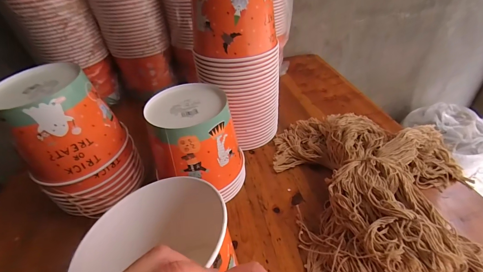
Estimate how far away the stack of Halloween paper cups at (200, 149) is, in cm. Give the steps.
Edge pixels: (224, 92), (224, 201)
Real span ≈ 18.8 cm
Span in pixels = 201 - 92 = 109 px
Focal length ≈ 260 px
Depth = focal length · real span / span in pixels = 260 · 18.8 / 109 = 44.8 cm
